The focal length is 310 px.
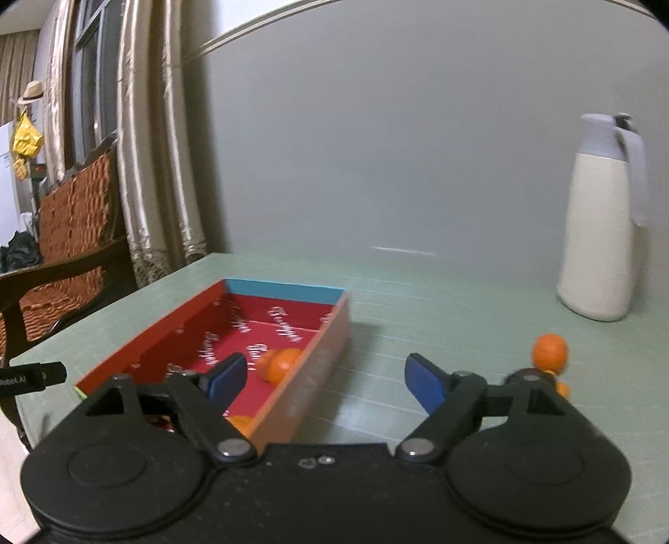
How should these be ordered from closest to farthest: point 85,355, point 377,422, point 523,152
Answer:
point 377,422, point 85,355, point 523,152

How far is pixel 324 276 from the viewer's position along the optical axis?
0.53 meters

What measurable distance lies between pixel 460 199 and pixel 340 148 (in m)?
0.24

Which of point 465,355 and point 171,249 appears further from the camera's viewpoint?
point 171,249

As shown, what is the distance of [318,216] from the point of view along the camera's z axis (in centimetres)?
62.1

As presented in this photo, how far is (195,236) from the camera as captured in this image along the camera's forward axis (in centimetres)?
72.9

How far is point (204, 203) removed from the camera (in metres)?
0.75

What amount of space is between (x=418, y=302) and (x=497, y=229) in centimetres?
19.9

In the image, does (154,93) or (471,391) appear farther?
(154,93)

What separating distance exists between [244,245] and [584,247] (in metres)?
0.70

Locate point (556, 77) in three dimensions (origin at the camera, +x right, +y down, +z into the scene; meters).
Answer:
(0.362, -0.326, 0.306)

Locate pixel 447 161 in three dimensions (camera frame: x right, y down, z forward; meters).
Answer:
(0.199, -0.202, 0.460)

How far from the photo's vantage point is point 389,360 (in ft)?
1.01

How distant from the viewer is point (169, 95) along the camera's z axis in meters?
0.58

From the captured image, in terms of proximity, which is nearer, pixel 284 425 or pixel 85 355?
pixel 284 425

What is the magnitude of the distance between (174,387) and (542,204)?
0.53 m

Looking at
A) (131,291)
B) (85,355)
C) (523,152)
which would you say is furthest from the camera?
(131,291)

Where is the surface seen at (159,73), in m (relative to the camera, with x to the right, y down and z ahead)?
(-0.425, -0.536, 0.574)

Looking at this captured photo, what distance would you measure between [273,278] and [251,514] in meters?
0.51

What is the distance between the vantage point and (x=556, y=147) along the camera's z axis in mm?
355

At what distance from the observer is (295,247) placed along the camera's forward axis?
2.218 ft

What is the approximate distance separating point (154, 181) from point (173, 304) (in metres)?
0.38

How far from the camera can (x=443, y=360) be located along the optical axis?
0.30 metres
